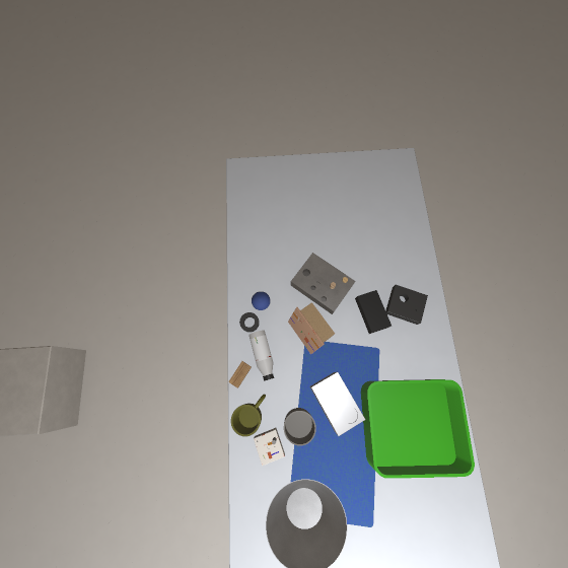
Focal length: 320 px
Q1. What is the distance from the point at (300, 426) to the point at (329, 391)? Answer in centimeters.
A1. 13.9 centimetres

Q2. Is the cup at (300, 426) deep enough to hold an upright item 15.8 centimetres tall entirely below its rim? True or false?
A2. false

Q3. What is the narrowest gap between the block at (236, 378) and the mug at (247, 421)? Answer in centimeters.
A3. 4.7 centimetres

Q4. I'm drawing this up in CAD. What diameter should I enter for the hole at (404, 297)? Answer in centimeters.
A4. 2.6 centimetres

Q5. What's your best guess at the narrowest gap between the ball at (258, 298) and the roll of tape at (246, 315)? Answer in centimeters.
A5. 1.4 centimetres

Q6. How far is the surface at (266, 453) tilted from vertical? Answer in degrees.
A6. 89°

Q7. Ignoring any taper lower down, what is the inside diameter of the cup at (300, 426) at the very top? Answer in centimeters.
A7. 7.5 centimetres

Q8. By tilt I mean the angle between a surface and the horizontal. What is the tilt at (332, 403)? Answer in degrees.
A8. 0°

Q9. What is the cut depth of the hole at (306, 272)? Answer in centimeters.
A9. 2.1 centimetres

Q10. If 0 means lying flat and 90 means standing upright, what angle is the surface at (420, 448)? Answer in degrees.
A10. 0°

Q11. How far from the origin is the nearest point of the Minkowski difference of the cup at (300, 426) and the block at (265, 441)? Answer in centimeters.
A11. 2.2 centimetres

